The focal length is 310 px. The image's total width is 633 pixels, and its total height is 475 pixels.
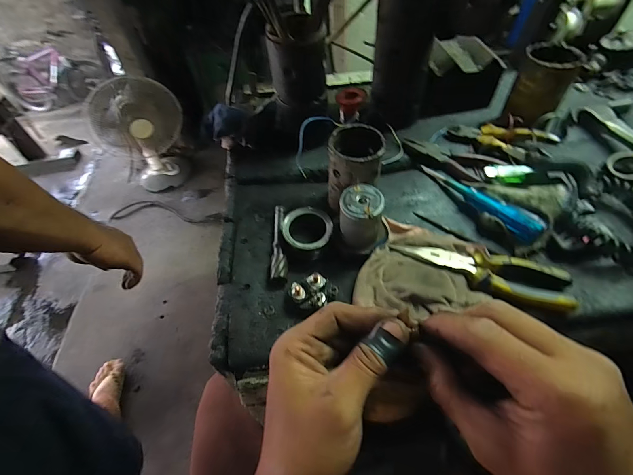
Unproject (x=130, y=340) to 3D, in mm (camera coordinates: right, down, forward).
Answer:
(-783, 433, 1323)

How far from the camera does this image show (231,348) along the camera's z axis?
1.103 ft

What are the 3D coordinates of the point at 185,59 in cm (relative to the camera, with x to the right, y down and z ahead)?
(-76.0, -102.9, 182.1)

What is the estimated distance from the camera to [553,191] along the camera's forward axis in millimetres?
426

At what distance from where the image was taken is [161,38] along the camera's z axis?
74.44 inches

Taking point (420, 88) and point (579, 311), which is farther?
point (420, 88)

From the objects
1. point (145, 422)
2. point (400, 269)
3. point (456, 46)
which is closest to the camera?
point (400, 269)

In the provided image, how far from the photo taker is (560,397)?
0.140 metres

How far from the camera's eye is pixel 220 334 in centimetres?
34.6

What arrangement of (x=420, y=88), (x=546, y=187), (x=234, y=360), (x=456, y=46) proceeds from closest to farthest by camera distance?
(x=234, y=360) → (x=546, y=187) → (x=420, y=88) → (x=456, y=46)

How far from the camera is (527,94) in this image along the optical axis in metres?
0.483

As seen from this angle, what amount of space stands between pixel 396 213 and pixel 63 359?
1.506m

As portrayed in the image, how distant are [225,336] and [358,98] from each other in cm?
42.2

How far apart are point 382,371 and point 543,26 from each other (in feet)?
2.419

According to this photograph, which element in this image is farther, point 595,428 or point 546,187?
point 546,187

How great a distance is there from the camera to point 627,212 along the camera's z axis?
0.415 meters

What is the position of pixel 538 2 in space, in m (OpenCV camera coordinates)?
(0.407, -0.430, 0.577)

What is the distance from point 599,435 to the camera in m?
0.136

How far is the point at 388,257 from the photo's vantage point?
39.1cm

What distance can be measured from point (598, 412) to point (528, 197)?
0.333 meters

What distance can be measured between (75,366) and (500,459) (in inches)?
62.27

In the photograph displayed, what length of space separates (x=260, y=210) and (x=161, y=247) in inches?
55.39

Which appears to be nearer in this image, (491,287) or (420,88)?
(491,287)
